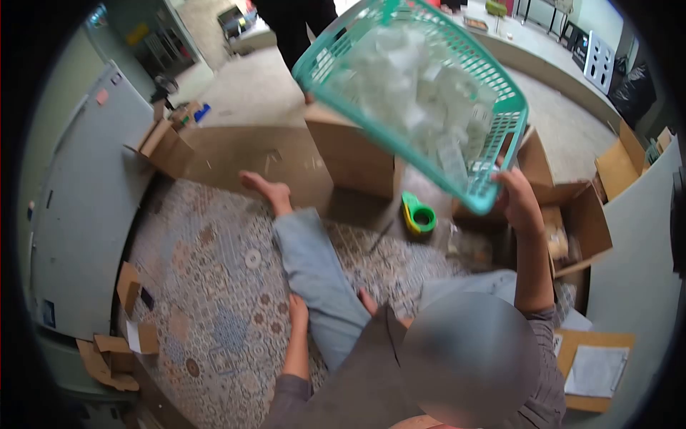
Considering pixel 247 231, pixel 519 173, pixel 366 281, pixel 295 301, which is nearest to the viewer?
pixel 519 173

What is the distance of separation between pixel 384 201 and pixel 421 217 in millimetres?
138

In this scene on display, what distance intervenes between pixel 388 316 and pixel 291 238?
0.37 metres

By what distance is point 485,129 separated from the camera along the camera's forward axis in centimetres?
29.7

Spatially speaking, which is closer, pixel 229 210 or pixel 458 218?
pixel 458 218

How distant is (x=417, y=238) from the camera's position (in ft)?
2.28

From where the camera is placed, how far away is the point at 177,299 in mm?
743

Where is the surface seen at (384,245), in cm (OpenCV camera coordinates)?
(9.7, 7.2, 70.3)

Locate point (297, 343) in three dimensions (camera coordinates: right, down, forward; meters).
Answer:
(-0.131, 0.276, 0.438)

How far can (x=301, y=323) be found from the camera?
482mm

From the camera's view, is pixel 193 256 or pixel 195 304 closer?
pixel 195 304

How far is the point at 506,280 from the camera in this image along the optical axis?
0.46 m

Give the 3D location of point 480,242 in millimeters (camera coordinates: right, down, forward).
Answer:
(409, 64, 630)

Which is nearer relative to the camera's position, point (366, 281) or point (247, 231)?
point (366, 281)

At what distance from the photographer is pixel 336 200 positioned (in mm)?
789

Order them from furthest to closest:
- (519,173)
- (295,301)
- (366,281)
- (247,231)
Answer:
(247,231) > (366,281) > (295,301) > (519,173)

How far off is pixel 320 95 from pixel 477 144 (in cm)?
27.1

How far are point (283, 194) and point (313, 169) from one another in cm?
17.0

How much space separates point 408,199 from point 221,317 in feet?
2.69

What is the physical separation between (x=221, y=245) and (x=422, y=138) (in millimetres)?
851

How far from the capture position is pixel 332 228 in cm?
74.9

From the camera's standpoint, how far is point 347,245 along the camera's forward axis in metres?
0.72

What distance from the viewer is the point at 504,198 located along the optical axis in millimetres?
282
